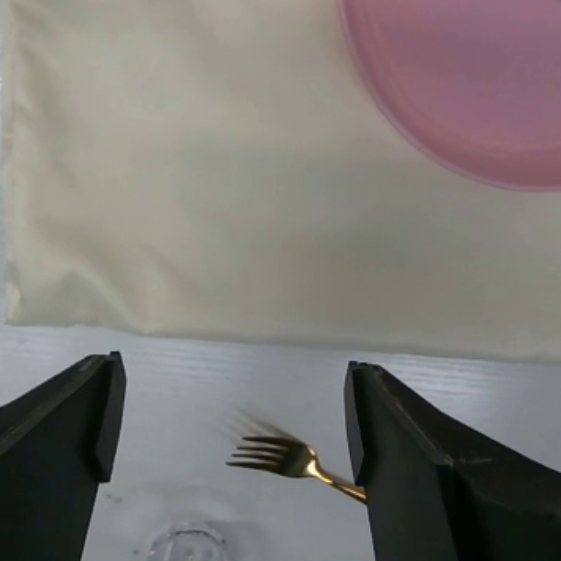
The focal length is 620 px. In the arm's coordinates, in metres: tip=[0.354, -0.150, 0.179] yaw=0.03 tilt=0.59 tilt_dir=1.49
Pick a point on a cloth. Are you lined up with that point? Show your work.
Cloth: pixel (211, 182)
Where the gripper would land: (221, 241)
Error right in the image ≈ -0.004 m
Error up in the image ≈ 0.029 m
Image right, in the arm's axes = (cos(yaw), sin(yaw)) = (cos(0.03), sin(0.03)) = (1.000, 0.030)
Image up, in the arm's axes = (-sin(yaw), cos(yaw)) = (-0.030, 1.000)
Move = error right * image right + error up * image up = -0.004 * (1.000, 0.030) + 0.029 * (-0.030, 1.000) = (-0.005, 0.029) m
Target = tip + move = (0.354, -0.150) + (-0.005, 0.029) = (0.349, -0.121) m
Distance to move = sqrt((-0.005)^2 + 0.029^2) = 0.029 m
Lined up (within 0.02 m)? 0.029 >= 0.02, so no
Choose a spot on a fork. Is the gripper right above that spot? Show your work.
Fork: pixel (281, 456)
Where the gripper would land: (221, 241)
Error right in the image ≈ 0.032 m
Error up in the image ≈ -0.125 m
Image right, in the arm's axes = (cos(yaw), sin(yaw)) = (cos(0.03), sin(0.03)) = (1.000, 0.030)
Image up, in the arm's axes = (-sin(yaw), cos(yaw)) = (-0.030, 1.000)
Move = error right * image right + error up * image up = 0.032 * (1.000, 0.030) + (-0.125) * (-0.030, 1.000) = (0.036, -0.124) m
Target = tip + move = (0.354, -0.150) + (0.036, -0.124) = (0.390, -0.274) m
Distance to move = sqrt(0.036^2 + (-0.124)^2) = 0.129 m
Lined up (within 0.02 m)? 0.129 >= 0.02, so no
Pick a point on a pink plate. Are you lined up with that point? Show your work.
Pink plate: pixel (541, 54)
Where the gripper would land: (221, 241)
Error right in the image ≈ 0.147 m
Error up in the image ≈ 0.088 m
Image right, in the arm's axes = (cos(yaw), sin(yaw)) = (cos(0.03), sin(0.03)) = (1.000, 0.030)
Image up, in the arm's axes = (-sin(yaw), cos(yaw)) = (-0.030, 1.000)
Move = error right * image right + error up * image up = 0.147 * (1.000, 0.030) + 0.088 * (-0.030, 1.000) = (0.144, 0.092) m
Target = tip + move = (0.354, -0.150) + (0.144, 0.092) = (0.498, -0.058) m
Distance to move = sqrt(0.144^2 + 0.092^2) = 0.171 m
Lined up (within 0.02 m)? 0.171 >= 0.02, so no
